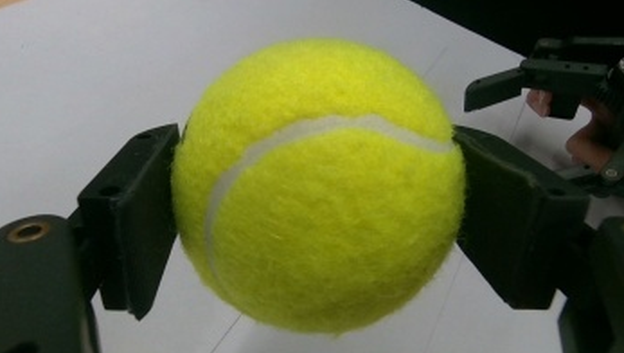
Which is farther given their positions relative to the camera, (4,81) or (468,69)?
(468,69)

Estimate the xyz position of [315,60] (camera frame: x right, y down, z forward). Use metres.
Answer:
(0.001, -0.025, 0.084)

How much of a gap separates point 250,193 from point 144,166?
0.03 m

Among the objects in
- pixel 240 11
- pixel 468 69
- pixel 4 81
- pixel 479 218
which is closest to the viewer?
pixel 479 218

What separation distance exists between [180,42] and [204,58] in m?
0.03

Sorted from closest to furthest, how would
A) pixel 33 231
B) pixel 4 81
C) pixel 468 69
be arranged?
pixel 33 231 → pixel 4 81 → pixel 468 69

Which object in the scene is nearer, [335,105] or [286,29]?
[335,105]

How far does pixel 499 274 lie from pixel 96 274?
8.6cm

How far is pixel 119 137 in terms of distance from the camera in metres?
0.25

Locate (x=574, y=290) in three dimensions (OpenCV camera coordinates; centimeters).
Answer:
(5.0, 2.2, 7.7)

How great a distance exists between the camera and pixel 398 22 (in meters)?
0.45

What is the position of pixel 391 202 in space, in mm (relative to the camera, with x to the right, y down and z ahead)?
(15, 5, 78)

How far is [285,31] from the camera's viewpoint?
14.94 inches

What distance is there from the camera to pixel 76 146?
23.7cm

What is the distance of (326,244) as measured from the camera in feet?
0.25

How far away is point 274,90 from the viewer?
0.08m

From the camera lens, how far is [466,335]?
0.754ft

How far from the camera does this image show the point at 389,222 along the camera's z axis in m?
0.08

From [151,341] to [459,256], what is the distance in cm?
19.6

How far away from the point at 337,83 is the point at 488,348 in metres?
0.21

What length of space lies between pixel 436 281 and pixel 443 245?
0.17 metres

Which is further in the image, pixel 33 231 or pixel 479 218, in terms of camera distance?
pixel 479 218

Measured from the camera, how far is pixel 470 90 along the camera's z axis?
0.978 ft
